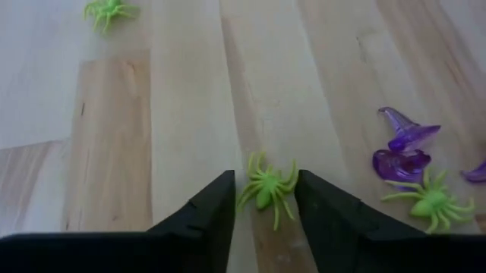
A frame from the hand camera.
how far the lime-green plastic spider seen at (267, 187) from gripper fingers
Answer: 0.7 centimetres
